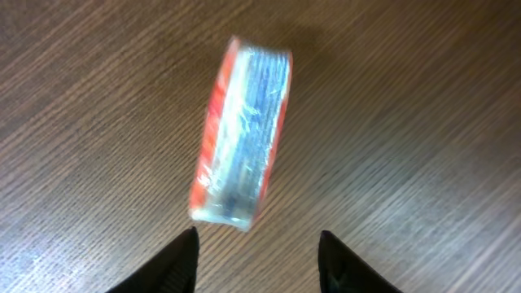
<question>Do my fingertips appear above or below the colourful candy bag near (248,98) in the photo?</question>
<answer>below</answer>
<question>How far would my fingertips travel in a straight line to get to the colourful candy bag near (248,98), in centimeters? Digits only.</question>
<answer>5.8</answer>
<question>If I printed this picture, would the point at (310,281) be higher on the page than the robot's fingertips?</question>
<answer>no</answer>
